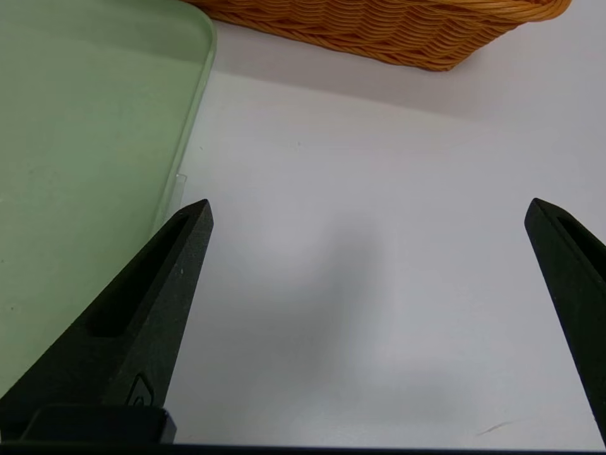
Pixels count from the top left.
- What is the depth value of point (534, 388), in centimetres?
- about 22.2 centimetres
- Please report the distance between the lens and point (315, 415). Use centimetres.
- about 20.7 centimetres
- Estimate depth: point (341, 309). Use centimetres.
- about 23.0 centimetres
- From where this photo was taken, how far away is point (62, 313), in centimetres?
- about 21.3 centimetres
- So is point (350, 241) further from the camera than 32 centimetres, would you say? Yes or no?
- no
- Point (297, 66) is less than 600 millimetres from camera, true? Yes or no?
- yes
